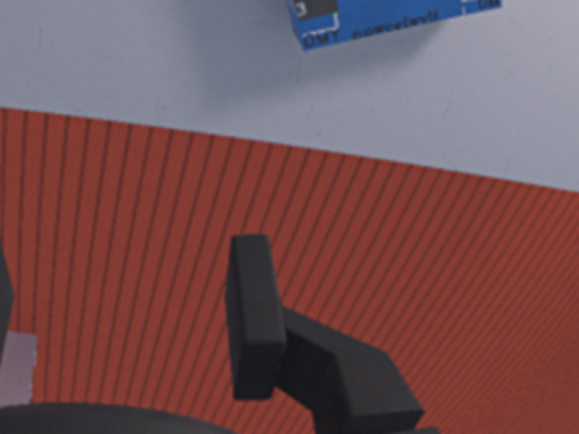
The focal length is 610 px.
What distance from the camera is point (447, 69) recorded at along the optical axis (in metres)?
0.446

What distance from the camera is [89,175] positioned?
1272 mm

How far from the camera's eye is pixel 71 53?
37.6 centimetres

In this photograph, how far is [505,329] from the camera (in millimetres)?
1994

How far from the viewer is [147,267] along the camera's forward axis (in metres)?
1.483

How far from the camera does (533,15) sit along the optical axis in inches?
16.89

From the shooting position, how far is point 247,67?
0.412 meters

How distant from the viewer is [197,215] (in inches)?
55.31

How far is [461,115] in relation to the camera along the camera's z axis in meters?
0.477
